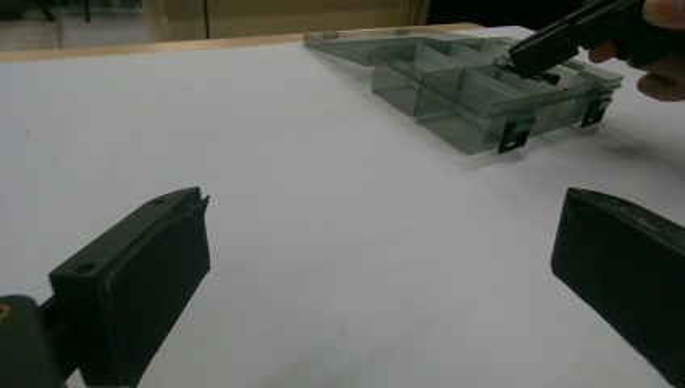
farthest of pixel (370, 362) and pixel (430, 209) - pixel (430, 209)
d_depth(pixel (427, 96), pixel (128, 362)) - 21 centimeters
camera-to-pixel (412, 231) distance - 19 centimeters
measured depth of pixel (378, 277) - 17 centimeters
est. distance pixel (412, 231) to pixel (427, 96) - 13 centimeters
